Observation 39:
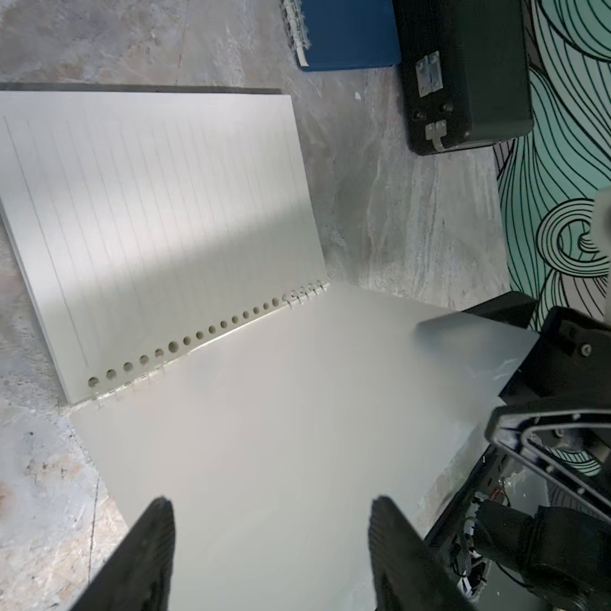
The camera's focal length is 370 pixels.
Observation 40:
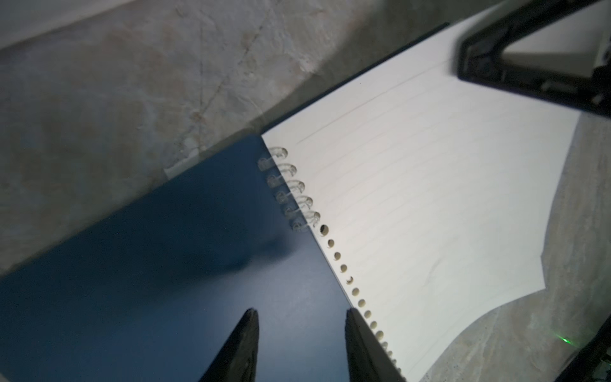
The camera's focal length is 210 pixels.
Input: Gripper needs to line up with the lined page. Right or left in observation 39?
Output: left
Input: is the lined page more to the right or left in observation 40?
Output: right
